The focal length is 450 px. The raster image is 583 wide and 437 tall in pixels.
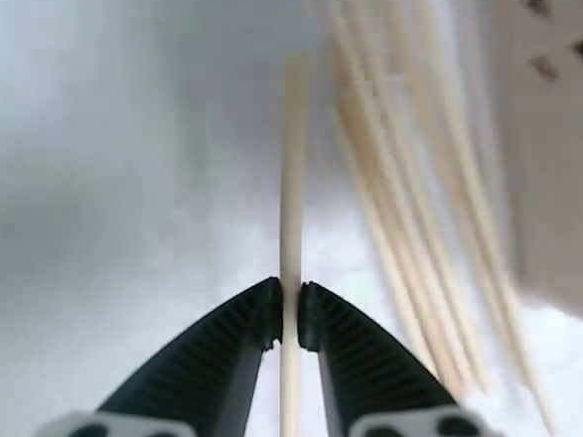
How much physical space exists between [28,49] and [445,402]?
0.472 feet

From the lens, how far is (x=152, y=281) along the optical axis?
14.9 cm

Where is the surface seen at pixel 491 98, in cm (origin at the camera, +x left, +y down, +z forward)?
(-6.8, -4.1, 15.1)

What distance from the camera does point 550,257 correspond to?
0.143 m

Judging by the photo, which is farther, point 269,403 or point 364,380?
point 269,403

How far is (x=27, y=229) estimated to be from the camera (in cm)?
14.3

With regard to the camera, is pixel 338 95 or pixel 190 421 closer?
pixel 190 421

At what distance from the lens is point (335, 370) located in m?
0.096

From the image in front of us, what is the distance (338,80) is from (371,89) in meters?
0.012

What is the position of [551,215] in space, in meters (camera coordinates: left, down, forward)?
(-0.082, -0.001, 0.139)

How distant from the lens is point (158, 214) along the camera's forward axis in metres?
0.146

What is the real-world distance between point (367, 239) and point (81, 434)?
0.341ft

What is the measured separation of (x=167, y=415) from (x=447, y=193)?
0.115 m

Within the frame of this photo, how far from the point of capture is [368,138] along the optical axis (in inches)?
5.86

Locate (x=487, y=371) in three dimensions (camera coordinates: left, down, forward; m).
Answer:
(-0.074, 0.058, 0.166)

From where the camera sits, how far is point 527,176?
0.145 meters

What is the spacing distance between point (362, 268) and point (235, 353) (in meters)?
0.066

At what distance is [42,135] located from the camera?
0.138 metres

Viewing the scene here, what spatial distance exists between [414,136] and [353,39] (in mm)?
37

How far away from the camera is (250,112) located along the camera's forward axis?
0.143 m
